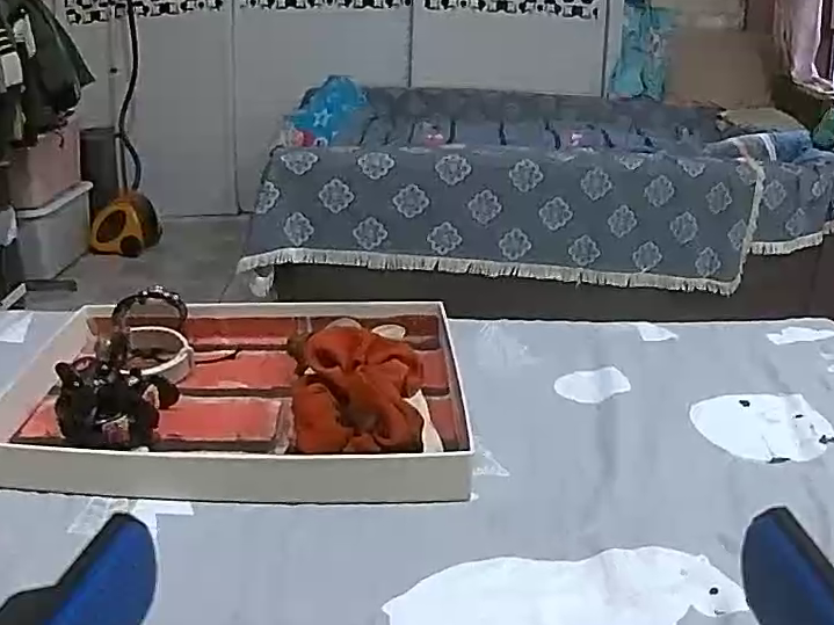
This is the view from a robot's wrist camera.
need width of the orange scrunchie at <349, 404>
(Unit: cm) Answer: 7.7
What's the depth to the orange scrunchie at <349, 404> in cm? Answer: 41.5
